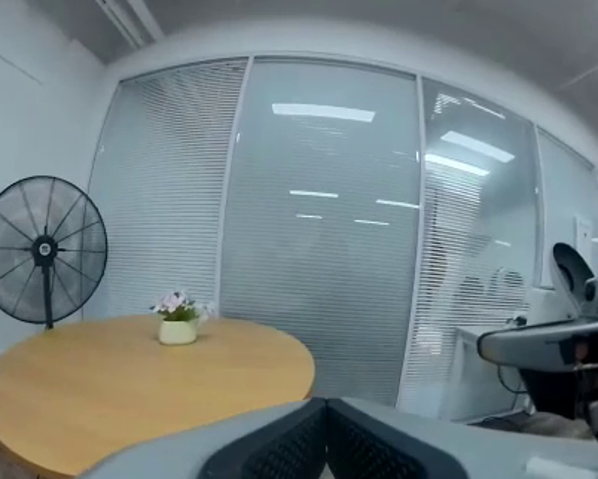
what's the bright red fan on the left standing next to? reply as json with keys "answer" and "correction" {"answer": "a round-edged wooden table", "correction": "the fan is black, not bright red"}
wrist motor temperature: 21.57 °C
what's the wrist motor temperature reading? 21.57 °C
Is the spot at pixel (x=475, y=277) less than 160 centimeters out from the lens? Reply YES or NO. YES.
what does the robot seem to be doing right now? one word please idling
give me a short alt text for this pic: office room with a table, flowers and a fan
How far is the spot at pixel (x=136, y=292) from where the picture was taken, in centimeters? Number only. 119.5
Checking: how far is the small flower pot at (x=176, y=314) from my camera right now, in centimeters? Number only. 66.9
